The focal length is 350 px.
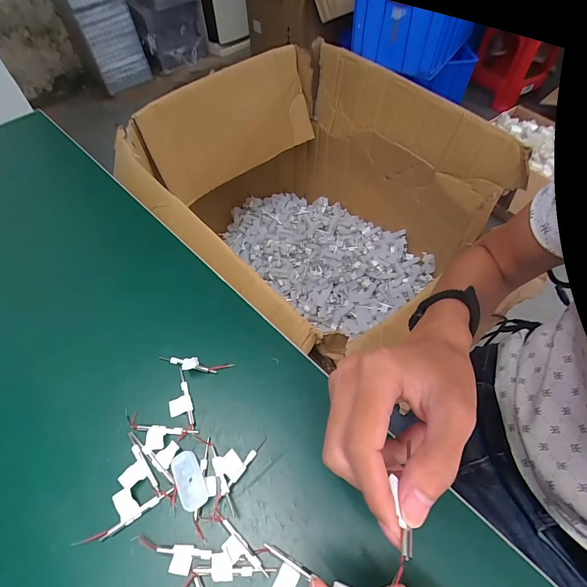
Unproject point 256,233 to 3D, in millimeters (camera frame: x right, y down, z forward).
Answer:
(-89, -146, 846)

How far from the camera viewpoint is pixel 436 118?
579 mm

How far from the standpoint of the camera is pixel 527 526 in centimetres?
42.4

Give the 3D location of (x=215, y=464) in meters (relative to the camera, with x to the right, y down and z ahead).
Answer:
(-0.063, 0.137, 0.278)

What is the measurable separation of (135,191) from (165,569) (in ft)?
1.442

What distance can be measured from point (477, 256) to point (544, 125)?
119.9 centimetres

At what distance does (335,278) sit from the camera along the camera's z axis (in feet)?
2.710

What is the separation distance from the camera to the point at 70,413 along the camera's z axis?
318 millimetres

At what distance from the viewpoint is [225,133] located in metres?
0.705

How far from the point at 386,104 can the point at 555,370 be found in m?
0.510

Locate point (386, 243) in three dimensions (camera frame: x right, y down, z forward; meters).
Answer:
(0.211, -0.115, 0.792)

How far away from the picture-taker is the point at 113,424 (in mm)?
308

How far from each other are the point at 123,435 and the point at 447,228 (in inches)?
24.31

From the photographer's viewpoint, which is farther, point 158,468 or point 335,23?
point 335,23

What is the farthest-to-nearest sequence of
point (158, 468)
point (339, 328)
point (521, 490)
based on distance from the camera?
point (339, 328) → point (521, 490) → point (158, 468)

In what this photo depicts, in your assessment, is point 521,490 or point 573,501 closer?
point 573,501

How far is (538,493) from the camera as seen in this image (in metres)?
0.399

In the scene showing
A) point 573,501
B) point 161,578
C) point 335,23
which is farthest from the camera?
point 335,23

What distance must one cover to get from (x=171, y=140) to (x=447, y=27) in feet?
3.848

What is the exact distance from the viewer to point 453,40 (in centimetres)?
132.1

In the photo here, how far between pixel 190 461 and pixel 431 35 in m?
1.541

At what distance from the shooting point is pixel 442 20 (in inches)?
47.16

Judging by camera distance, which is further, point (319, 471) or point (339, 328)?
point (339, 328)
